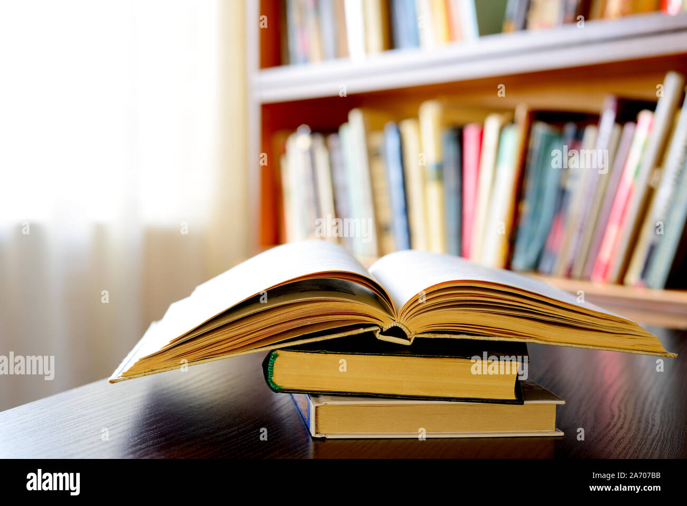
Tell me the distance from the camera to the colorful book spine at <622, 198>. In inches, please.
38.0

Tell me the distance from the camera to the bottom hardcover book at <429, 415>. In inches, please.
18.7

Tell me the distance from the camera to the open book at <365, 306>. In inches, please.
18.2

